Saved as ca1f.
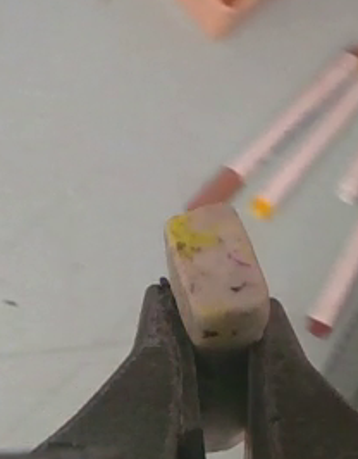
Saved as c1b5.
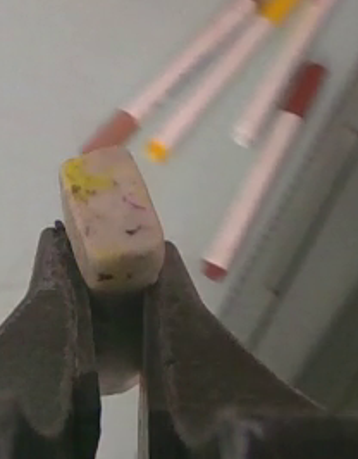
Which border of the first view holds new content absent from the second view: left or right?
Left.
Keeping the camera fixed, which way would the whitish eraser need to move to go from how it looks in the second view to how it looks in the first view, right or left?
Right.
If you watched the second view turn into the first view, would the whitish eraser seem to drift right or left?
Right.
